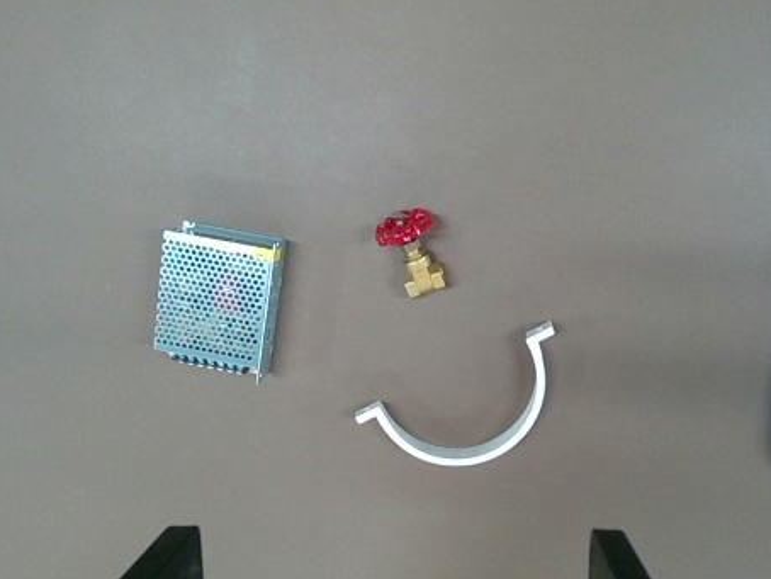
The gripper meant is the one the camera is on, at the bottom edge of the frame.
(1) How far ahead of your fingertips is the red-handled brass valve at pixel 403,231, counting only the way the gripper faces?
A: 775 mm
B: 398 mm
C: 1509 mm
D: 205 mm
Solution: B
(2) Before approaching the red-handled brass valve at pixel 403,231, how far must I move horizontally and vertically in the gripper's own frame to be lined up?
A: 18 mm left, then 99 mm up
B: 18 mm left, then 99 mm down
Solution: A
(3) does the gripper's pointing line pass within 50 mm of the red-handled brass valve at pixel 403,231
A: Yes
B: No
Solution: B
